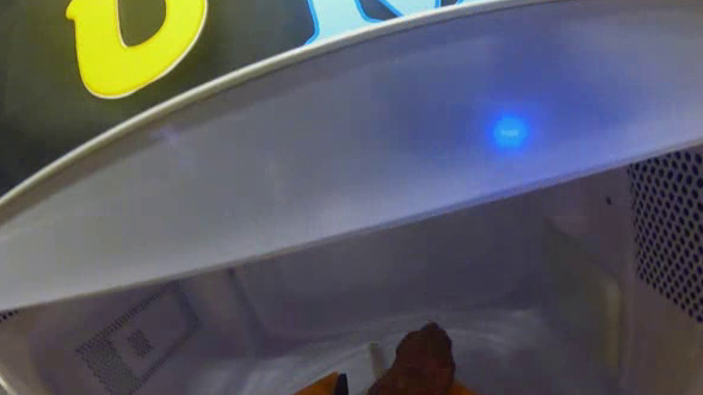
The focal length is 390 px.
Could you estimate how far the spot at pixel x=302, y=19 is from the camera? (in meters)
0.461
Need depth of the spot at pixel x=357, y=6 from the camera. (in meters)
0.448
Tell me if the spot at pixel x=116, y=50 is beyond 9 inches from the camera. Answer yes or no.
Yes
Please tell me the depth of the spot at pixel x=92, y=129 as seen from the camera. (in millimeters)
505
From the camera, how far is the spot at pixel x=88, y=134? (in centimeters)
50.6
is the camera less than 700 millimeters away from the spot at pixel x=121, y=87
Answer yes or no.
Yes
